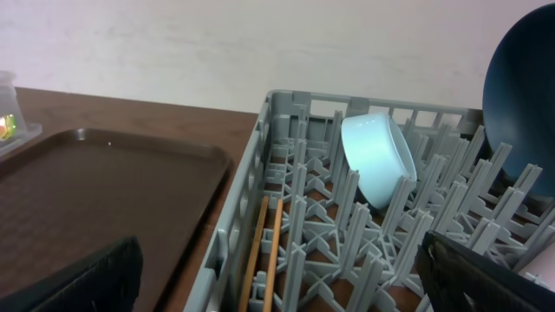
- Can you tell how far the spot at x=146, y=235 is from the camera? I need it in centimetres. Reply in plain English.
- From the look of it, the spot at x=146, y=235 is 30.9 cm from the camera.
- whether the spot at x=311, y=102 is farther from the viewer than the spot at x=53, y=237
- Yes.
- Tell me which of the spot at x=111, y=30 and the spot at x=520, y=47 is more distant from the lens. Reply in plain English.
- Comparing the spot at x=520, y=47 and the spot at x=111, y=30, the more distant object is the spot at x=111, y=30.
